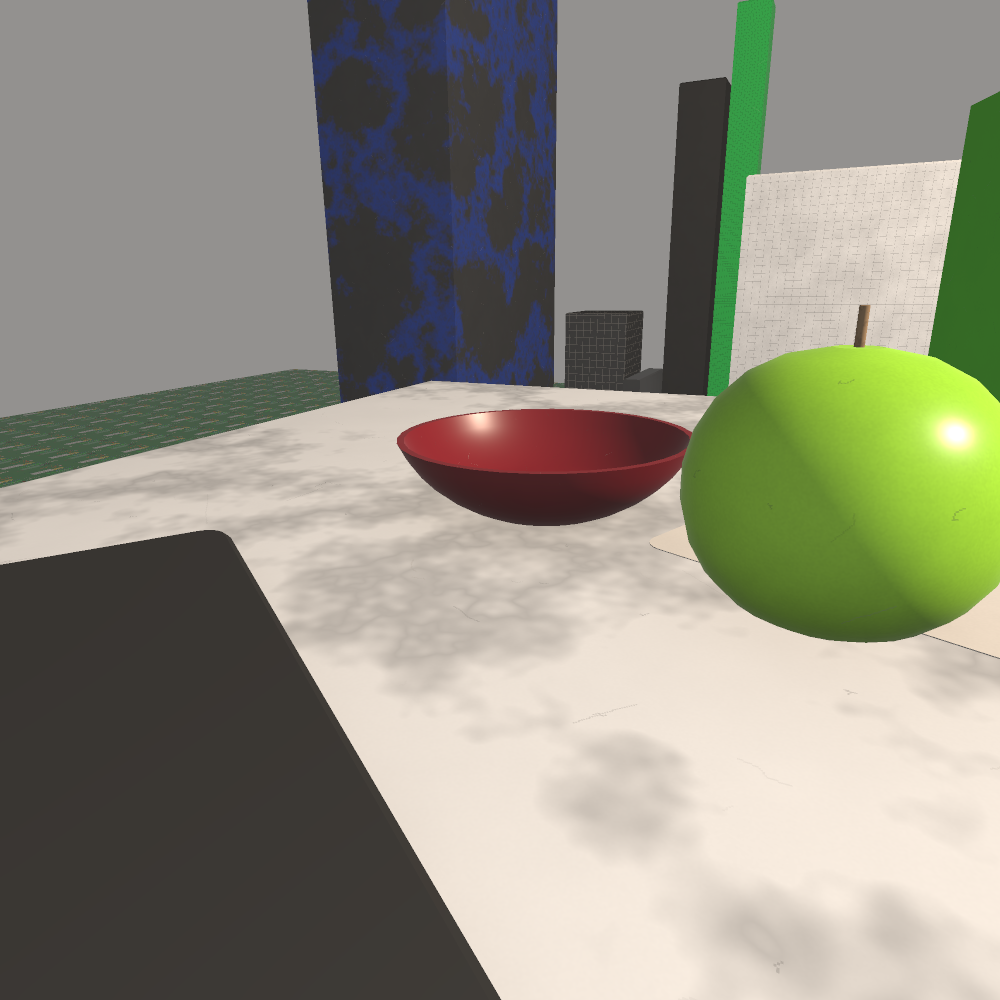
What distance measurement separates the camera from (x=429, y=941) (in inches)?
3.52

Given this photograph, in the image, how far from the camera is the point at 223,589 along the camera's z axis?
194mm

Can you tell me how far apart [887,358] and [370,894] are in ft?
0.510

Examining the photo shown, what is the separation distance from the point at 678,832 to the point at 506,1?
1.831 metres

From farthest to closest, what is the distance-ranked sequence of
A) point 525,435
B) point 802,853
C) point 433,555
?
point 525,435 > point 433,555 > point 802,853

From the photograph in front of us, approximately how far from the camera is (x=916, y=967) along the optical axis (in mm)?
98

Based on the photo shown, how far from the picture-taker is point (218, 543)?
0.229 meters

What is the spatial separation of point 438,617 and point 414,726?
52mm

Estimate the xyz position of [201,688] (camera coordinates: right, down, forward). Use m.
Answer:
(-0.064, 0.040, 0.146)

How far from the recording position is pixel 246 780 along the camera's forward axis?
119 millimetres

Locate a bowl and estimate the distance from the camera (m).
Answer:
(545, 452), 0.343 m

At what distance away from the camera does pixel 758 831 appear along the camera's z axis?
12.2 centimetres

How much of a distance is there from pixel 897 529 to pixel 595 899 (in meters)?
0.097

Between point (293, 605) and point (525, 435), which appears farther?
point (525, 435)

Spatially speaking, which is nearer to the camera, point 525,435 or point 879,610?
point 879,610

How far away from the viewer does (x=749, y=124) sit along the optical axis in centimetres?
222.0

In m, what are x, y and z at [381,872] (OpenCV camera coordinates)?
(-0.017, 0.054, 0.100)

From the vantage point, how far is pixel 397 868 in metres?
0.101
